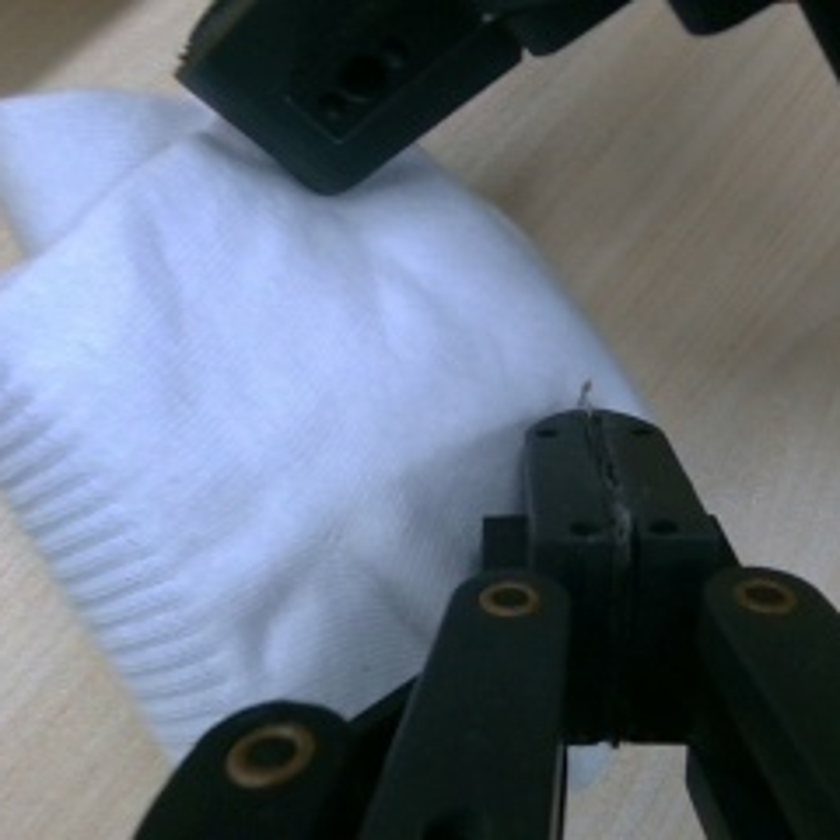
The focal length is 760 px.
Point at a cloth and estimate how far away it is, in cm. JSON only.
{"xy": [253, 376], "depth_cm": 9.9}
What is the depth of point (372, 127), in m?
0.09
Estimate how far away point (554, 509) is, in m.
0.08
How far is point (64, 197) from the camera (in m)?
0.08
